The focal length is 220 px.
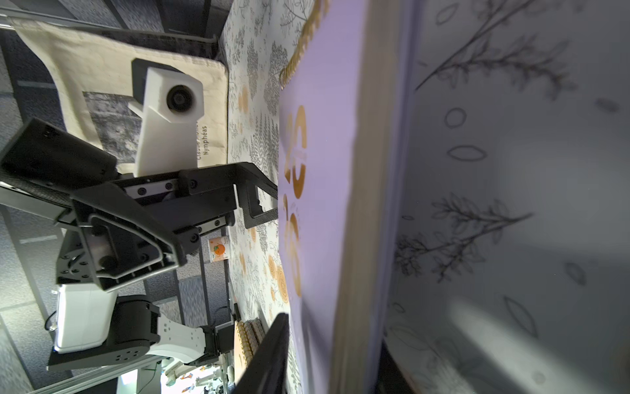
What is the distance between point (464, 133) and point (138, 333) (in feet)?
1.777

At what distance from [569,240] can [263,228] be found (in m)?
0.296

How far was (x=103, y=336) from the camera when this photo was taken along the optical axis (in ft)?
1.119

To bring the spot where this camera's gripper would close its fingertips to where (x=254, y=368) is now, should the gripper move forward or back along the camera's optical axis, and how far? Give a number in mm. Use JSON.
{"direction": "back", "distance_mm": 29}

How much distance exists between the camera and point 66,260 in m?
0.225

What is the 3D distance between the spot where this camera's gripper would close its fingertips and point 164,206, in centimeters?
15.3

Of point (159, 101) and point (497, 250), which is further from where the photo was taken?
point (159, 101)

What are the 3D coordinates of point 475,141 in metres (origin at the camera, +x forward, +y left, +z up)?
(0.068, -0.048, 0.016)

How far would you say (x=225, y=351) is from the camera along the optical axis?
617 millimetres

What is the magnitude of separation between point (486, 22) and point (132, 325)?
55.6 centimetres

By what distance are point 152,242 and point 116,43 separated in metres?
0.443

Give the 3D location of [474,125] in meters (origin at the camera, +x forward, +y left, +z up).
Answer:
(0.068, -0.048, 0.021)

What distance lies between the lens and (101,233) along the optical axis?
0.134 meters

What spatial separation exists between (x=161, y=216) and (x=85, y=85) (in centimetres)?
42.8

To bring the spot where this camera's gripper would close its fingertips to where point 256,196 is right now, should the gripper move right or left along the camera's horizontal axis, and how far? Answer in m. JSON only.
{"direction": "left", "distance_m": 0.064}

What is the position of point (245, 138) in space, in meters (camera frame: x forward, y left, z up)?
(0.356, 0.117, 0.091)

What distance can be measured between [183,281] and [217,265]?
0.130 meters

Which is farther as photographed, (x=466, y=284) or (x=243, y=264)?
(x=243, y=264)

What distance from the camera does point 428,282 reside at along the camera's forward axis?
0.287 ft

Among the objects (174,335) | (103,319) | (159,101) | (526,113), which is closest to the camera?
(526,113)

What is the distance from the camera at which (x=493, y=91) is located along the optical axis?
0.205ft

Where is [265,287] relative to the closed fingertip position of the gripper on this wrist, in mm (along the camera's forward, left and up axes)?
(239, 80, -76)

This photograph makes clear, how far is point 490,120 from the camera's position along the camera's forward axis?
0.064m

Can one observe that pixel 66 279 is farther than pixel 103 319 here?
No

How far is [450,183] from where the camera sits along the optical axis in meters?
0.076

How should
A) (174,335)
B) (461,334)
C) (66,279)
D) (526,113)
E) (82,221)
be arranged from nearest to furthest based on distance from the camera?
(526,113) → (461,334) → (82,221) → (66,279) → (174,335)

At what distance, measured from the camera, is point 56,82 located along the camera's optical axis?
1.250 feet
